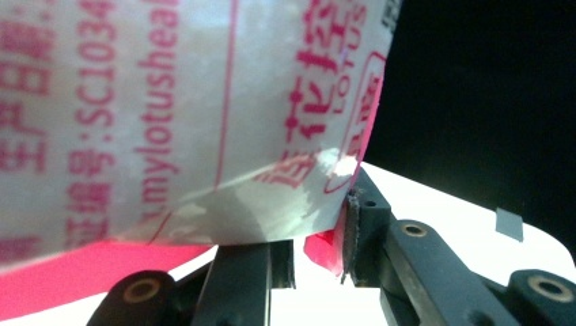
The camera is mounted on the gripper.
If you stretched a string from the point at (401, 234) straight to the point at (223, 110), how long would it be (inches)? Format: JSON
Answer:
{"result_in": 2.0}
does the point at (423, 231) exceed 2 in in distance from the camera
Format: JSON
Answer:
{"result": true}
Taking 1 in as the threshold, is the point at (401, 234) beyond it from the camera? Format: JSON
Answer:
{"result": true}
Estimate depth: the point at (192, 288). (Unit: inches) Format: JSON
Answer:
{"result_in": 2.6}
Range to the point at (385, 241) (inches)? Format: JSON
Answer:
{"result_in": 3.0}
